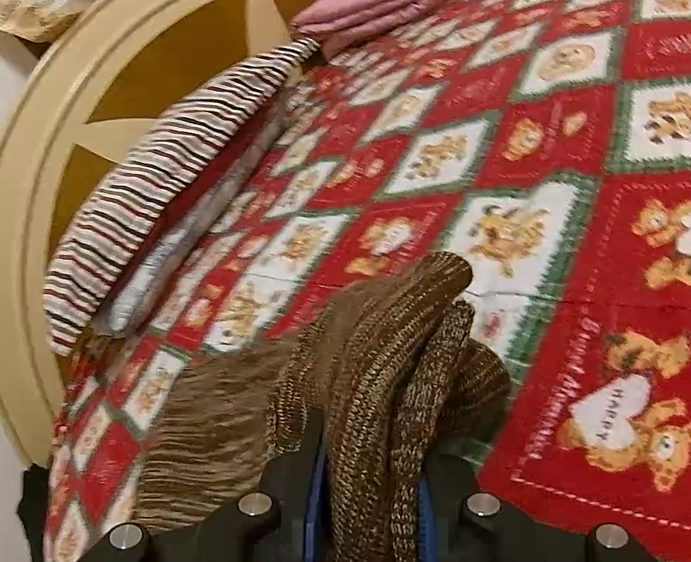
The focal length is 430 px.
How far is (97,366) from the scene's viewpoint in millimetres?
573

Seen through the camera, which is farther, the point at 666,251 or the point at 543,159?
the point at 543,159

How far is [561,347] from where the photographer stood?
145 mm

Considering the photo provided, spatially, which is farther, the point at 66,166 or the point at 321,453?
the point at 66,166

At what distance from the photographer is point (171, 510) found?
0.155m

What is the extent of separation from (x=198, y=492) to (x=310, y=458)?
0.319 feet

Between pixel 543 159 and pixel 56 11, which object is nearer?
pixel 543 159

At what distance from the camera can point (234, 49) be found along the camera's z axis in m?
0.951

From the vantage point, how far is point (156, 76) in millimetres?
845

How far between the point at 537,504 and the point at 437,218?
180mm

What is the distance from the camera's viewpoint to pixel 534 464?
0.122 meters

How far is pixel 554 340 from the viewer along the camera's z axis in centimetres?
14.9

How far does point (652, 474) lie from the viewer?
93 millimetres

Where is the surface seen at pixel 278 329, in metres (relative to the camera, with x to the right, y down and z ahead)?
(-0.046, 0.033, 0.286)

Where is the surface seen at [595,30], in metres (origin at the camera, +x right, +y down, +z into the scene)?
(0.209, -0.220, 0.274)

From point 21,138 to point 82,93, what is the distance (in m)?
0.167

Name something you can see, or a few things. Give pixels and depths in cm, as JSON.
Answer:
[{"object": "garment", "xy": [379, 333], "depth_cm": 11.0}, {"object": "round cream headboard", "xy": [11, 221], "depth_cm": 68.8}]

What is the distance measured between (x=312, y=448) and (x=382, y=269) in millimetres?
173
